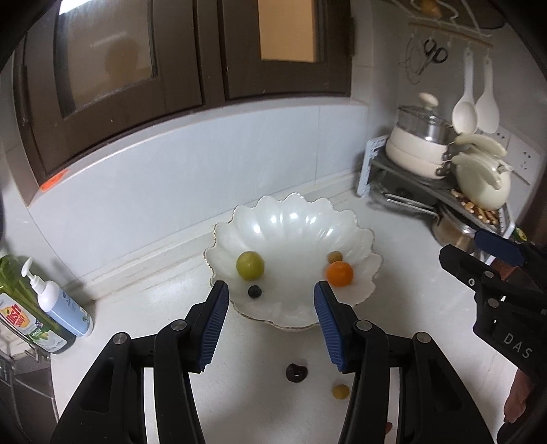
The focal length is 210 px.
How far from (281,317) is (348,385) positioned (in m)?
0.14

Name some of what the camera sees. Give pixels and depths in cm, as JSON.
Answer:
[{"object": "small dark berry", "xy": [254, 291], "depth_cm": 32.3}, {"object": "orange fruit", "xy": [339, 273], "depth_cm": 31.8}, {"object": "white scalloped bowl", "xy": [294, 222], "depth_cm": 43.3}, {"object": "small tan fruit", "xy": [334, 256], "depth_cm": 36.2}, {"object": "green fruit", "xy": [250, 266], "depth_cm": 33.5}, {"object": "dark fruit", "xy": [295, 372], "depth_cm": 22.6}]

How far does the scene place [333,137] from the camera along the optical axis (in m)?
0.45

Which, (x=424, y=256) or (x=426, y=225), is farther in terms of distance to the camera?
(x=426, y=225)

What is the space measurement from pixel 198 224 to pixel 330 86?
1.512ft

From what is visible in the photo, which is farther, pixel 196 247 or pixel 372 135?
pixel 372 135

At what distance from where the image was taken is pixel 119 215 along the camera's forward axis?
0.947 feet

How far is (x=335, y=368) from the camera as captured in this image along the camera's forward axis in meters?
0.24

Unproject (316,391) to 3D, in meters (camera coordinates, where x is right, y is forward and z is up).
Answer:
(0.061, 0.219, -0.217)

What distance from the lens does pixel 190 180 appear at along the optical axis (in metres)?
0.33

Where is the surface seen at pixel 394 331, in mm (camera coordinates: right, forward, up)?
(199, 271, -162)

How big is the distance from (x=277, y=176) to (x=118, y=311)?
43.0 centimetres

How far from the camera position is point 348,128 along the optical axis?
17.71 inches

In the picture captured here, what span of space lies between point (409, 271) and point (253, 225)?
33.4cm

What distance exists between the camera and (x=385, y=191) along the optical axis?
0.46 m

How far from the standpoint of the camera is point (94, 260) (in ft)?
0.97

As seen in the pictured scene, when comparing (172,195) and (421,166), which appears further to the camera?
(421,166)

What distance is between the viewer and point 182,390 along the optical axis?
0.04m
